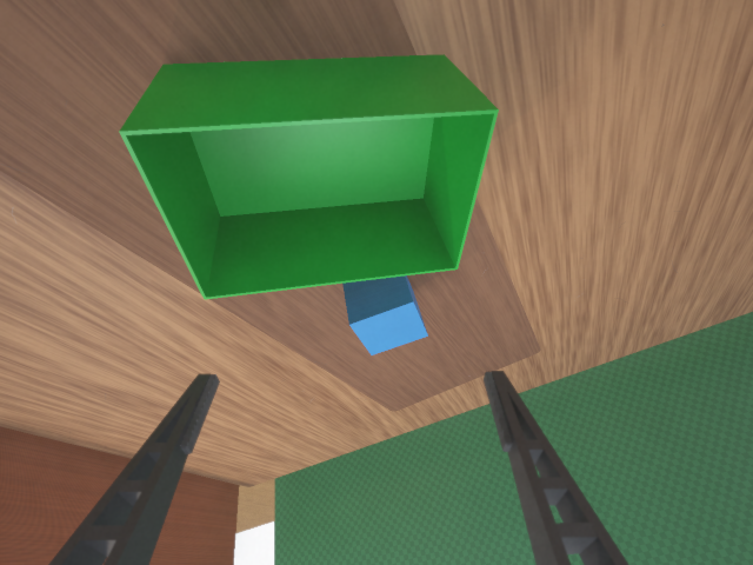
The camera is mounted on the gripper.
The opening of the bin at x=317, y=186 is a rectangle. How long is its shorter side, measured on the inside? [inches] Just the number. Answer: 3.9
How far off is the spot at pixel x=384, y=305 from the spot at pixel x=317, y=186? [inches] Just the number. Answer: 4.3
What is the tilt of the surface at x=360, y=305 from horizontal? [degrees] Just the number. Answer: 90
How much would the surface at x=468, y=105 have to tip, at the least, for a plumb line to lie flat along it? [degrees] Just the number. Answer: 1
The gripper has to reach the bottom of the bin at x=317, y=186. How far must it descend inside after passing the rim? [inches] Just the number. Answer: 3.2
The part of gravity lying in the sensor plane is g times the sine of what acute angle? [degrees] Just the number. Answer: 48
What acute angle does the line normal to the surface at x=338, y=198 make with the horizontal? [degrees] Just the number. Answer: 90
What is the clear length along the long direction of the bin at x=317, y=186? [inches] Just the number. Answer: 6.2
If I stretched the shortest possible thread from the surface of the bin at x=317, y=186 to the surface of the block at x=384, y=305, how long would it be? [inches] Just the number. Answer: 2.3
